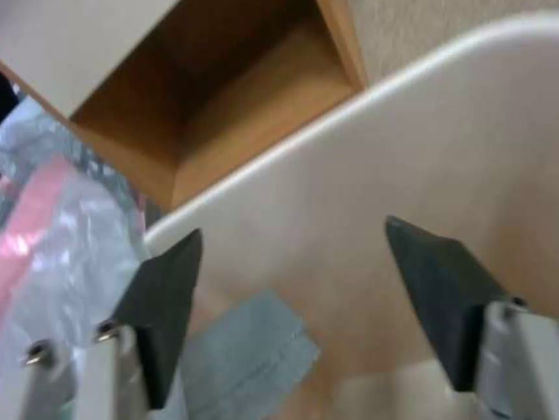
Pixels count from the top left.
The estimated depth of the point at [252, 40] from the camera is 71 centimetres.
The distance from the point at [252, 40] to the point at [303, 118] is 27 centimetres.
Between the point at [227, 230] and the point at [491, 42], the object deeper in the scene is the point at [227, 230].
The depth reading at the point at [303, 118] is 53 centimetres.
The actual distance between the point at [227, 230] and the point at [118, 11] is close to 29 centimetres.
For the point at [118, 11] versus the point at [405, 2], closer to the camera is the point at [118, 11].
